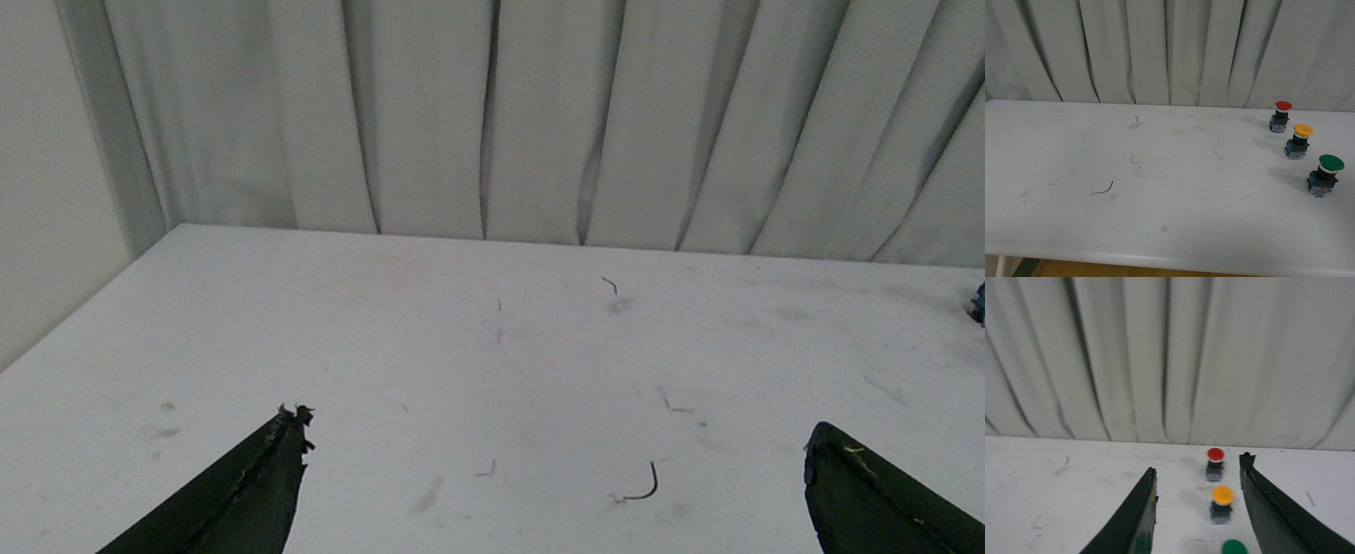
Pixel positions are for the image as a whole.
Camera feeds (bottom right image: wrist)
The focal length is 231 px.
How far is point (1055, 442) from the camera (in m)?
0.662
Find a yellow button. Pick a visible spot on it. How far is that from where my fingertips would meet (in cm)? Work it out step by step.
Where the fingertips would meet: at (1188, 469), depth ≈ 10.0 cm
Yellow button: at (1222, 504), depth ≈ 40.3 cm
Ahead = object depth - fingertip depth = 40.3 - 10.0 = 30.3 cm
Right of the fingertips ≈ 8.3 cm
Down from the fingertips ≈ 12.8 cm
Total distance = sqrt(ahead^2 + right^2 + down^2) = sqrt(30.3^2 + 8.3^2 + 12.8^2) = 33.9 cm
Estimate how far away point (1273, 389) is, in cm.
48.7
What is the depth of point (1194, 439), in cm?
60.1
